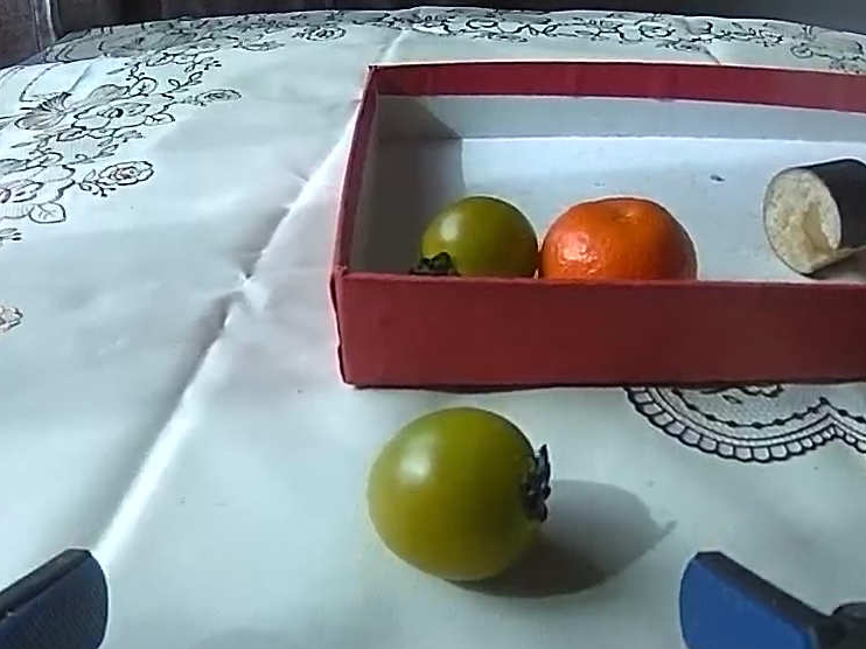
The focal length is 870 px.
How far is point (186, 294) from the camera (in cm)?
27.4
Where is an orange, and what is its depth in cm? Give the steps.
Location: (603, 237)
Edge pixels: (543, 238), (690, 238)
Size in pixels = 690 − 543 = 147 px
True size ≈ 4.1 cm
Distance = focal length × true size ÷ size in pixels = 870 × 4.1 ÷ 147 = 24.3 cm
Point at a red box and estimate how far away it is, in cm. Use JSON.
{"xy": [545, 137], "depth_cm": 36.5}
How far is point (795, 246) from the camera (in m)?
0.267
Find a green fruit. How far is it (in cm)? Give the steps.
Location: (461, 484)
Edge pixels: (379, 452), (537, 531)
Size in pixels = √((537 − 379)² + (531 − 452)²) = 177 px
True size ≈ 3.4 cm
Distance = focal length × true size ÷ size in pixels = 870 × 3.4 ÷ 177 = 16.7 cm
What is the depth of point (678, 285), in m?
0.202
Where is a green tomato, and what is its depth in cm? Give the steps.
Location: (480, 237)
Edge pixels: (422, 234), (535, 237)
Size in pixels = √((535 − 422)² + (237 − 234)²) = 113 px
True size ≈ 3.1 cm
Distance = focal length × true size ÷ size in pixels = 870 × 3.1 ÷ 113 = 23.9 cm
